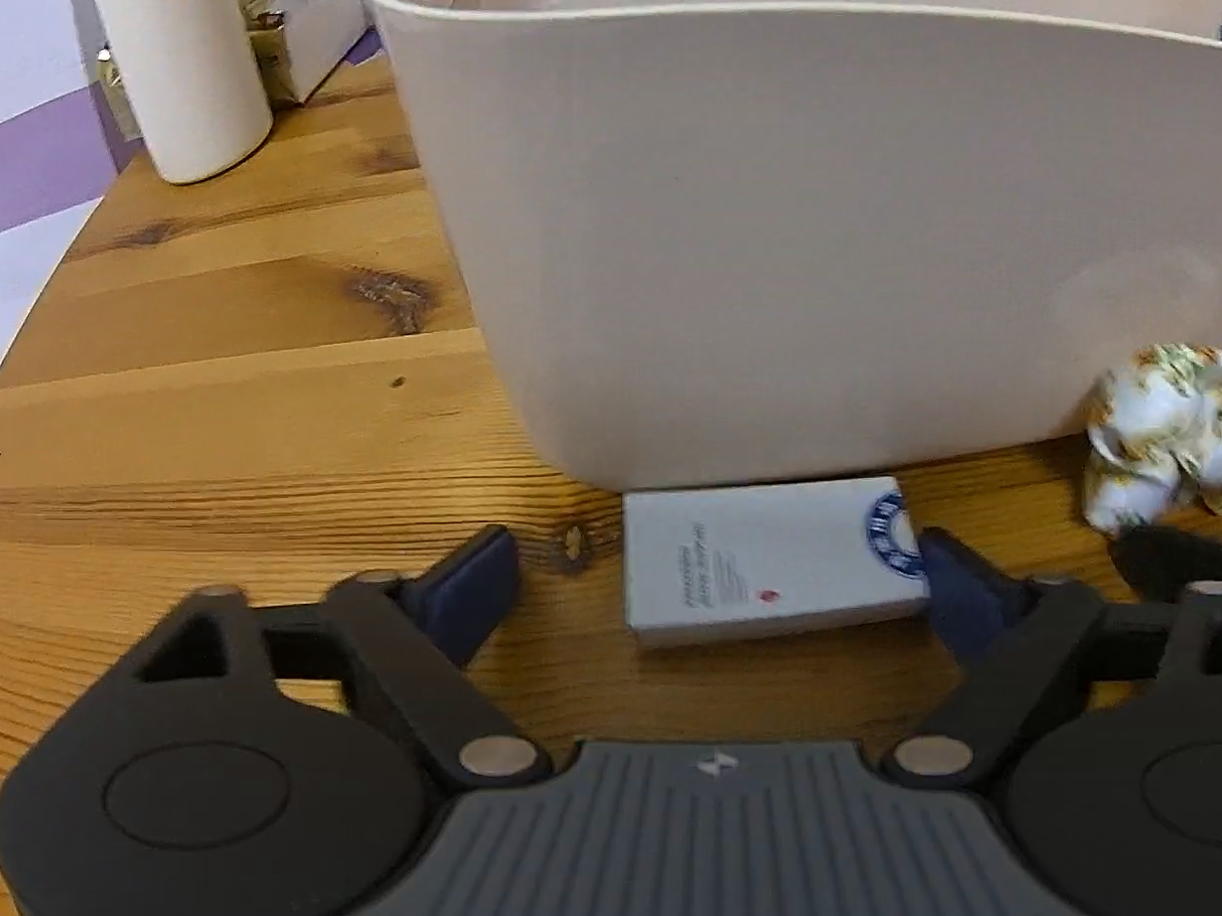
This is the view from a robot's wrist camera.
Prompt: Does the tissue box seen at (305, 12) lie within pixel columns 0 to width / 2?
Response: yes

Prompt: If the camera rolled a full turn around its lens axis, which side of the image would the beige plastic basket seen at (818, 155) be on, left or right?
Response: right

